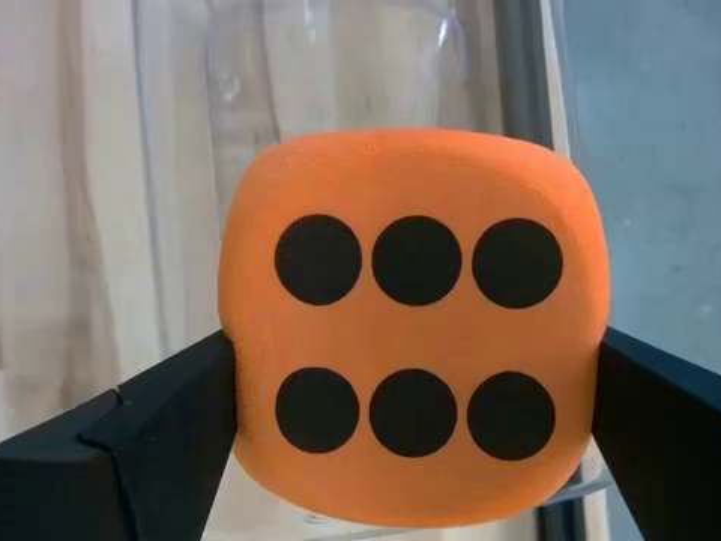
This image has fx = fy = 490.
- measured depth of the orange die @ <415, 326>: 90mm
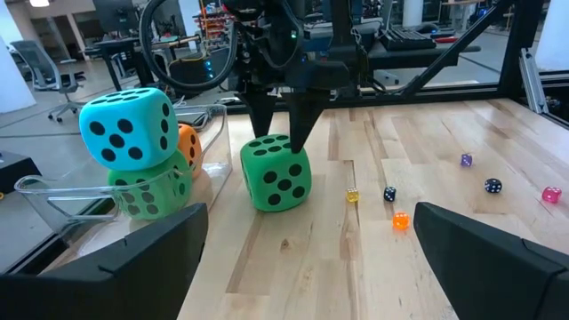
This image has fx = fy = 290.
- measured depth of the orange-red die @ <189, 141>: 462mm
